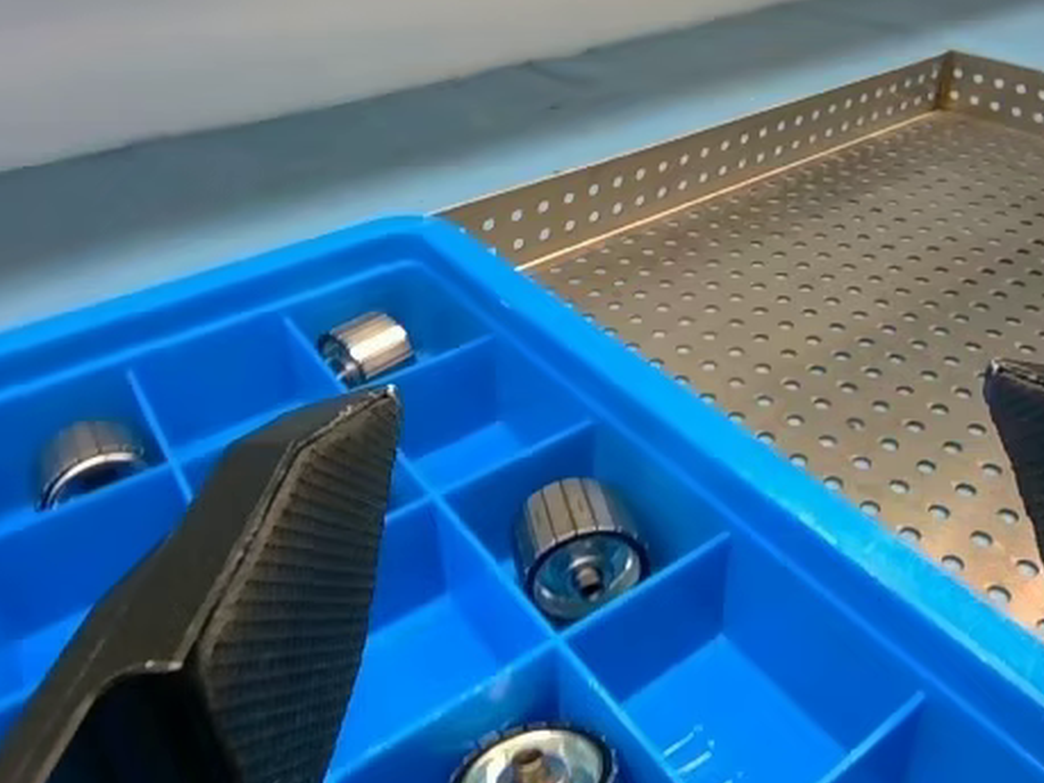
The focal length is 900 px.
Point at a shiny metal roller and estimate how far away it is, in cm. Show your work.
Location: (365, 344)
Endpoints: (329, 365), (404, 328)
Apparent size = √((404 - 329)² + (365 - 328)²) = 84 px
Physical size ≈ 2.8 cm
Depth = focal length · physical size / apparent size = 900 · 2.8 / 84 = 30.0 cm
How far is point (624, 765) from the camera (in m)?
0.175
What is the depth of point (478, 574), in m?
0.217
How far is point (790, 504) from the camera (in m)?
0.200
